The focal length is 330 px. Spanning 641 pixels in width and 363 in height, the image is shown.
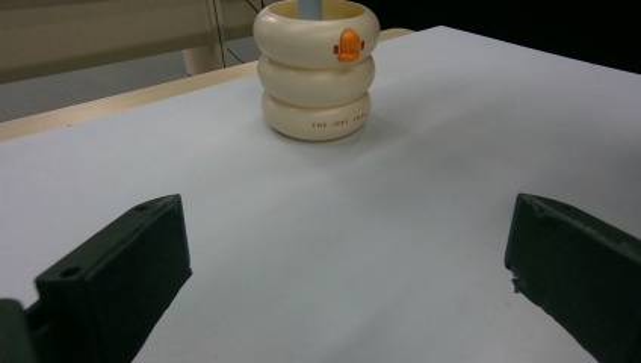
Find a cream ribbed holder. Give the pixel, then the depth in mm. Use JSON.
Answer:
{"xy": [316, 67], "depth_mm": 249}

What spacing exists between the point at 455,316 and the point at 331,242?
0.08 metres

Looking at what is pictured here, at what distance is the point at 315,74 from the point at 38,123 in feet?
1.04

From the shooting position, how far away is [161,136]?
300 millimetres

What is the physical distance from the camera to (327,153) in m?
0.28

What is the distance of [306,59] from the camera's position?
24.5 centimetres

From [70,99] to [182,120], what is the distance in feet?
5.97

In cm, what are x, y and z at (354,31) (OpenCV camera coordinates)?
(2.5, -11.0, 23.8)

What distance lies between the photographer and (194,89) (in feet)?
1.38

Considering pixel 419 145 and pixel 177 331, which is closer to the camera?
pixel 177 331

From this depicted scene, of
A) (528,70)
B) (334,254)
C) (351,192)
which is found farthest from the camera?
(528,70)

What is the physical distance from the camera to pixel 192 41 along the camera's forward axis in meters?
1.59

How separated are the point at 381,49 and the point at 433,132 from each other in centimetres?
23.9

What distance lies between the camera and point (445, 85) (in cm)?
39.5

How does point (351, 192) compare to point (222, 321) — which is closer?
point (222, 321)

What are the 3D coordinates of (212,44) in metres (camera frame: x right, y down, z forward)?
(-0.554, -0.701, 1.671)

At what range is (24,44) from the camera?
3.929 ft

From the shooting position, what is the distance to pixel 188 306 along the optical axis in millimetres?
173
